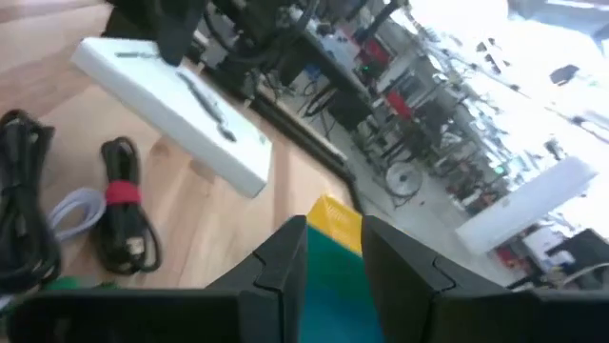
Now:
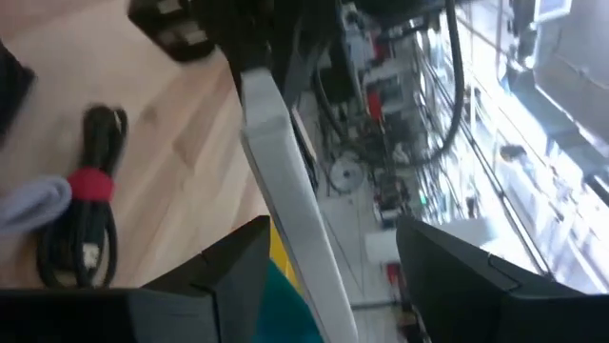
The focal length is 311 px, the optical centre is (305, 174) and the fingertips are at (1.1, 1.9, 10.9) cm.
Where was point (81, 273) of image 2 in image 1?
[133, 258]
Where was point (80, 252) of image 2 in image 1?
[126, 244]
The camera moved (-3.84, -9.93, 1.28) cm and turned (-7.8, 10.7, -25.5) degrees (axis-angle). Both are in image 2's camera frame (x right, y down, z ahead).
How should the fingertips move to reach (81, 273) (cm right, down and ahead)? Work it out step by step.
In image 1: (133, 258)
Lens distortion: small
Without the rotation = (133, 258) rotated by (7.8, -10.7, 25.5) degrees = (38, 118)
Disparity in y = 118 - 273 = -155 px
Pixels from centre = 118 - 174 = -56 px
Depth = (focal length × move down - pixels from centre × move ahead) / disparity = (311 × (-9.93) - (-56) × 1.28) / (-155) = (-3088.23 - (-71.68)) / (-155) = -3016.55 / (-155) = 19.5 cm
Right of the camera ≈ -14.3 cm
Down from the camera ≈ 6.3 cm
From the fingertips = (right, down, depth) - fingertips = (-14.3, 6.3, 19.5) - (1.1, 1.9, 10.9) = (-15.4, 4.4, 8.6) cm
Would closing now pinch that exact spot? no
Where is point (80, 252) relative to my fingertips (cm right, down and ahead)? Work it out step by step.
In image 1: (126, 244)
Lens distortion: small
Without the rotation = (126, 244) rotated by (7.8, -10.7, 25.5) degrees = (35, 100)
Disparity in y = 100 - 252 = -152 px
Pixels from centre = 100 - 174 = -74 px
Depth = (focal length × move down - pixels from centre × move ahead) / disparity = (311 × (-9.93) - (-74) × 1.28) / (-152) = (-3088.23 - (-94.72)) / (-152) = -2993.51 / (-152) = 19.7 cm
Right of the camera ≈ -14.5 cm
Down from the camera ≈ 5.0 cm
From the fingertips = (right, down, depth) - fingertips = (-14.5, 5.0, 19.7) - (1.1, 1.9, 10.9) = (-15.6, 3.1, 8.8) cm
Would closing now pinch that exact spot? no
